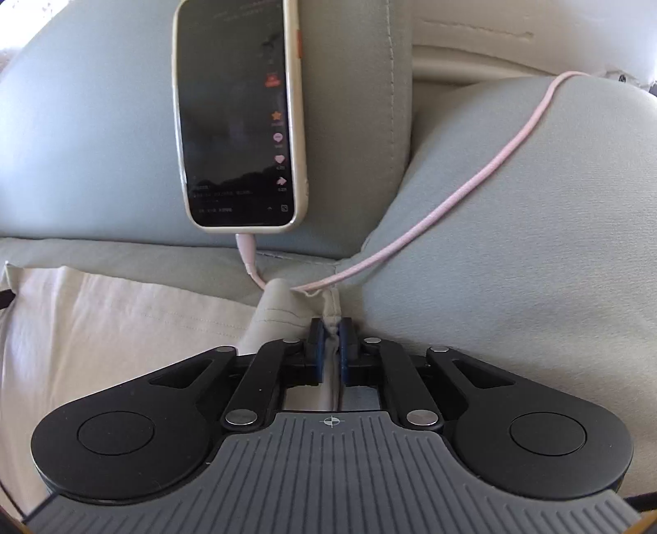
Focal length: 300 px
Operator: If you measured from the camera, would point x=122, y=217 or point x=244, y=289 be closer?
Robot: point x=244, y=289
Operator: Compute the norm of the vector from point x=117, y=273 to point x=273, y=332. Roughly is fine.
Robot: about 0.15 m
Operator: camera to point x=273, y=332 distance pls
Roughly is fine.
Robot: about 0.11 m
